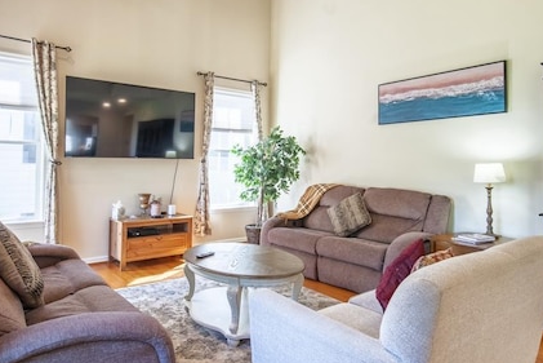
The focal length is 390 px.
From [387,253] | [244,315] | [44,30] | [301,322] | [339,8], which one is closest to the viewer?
[301,322]

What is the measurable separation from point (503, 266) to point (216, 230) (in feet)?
15.5

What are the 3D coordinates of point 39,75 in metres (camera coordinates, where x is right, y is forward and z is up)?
(-2.53, 4.15, 1.15)

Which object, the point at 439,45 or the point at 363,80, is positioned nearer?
the point at 439,45

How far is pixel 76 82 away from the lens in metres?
4.34

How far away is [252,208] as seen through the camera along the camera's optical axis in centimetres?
621

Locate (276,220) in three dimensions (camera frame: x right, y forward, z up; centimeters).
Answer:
(6, 482, -47)

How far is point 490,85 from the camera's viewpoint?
147 inches

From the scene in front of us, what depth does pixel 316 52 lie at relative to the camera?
552 cm

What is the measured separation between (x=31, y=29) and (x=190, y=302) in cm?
345

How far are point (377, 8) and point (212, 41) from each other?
234 centimetres

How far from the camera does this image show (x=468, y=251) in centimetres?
319

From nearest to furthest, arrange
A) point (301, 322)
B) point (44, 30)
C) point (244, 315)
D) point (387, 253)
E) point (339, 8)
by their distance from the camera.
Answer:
1. point (301, 322)
2. point (244, 315)
3. point (387, 253)
4. point (44, 30)
5. point (339, 8)

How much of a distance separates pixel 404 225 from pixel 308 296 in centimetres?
133

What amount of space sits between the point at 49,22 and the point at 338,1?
358 cm

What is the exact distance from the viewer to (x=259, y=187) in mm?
5523

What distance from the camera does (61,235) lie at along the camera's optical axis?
177 inches

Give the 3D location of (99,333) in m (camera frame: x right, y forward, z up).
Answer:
(-0.68, 1.55, -0.60)

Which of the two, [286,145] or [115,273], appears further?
[286,145]

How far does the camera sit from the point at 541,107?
3.46 m

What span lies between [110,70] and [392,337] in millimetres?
4585

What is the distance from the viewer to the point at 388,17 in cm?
460

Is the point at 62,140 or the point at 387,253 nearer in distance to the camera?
the point at 387,253
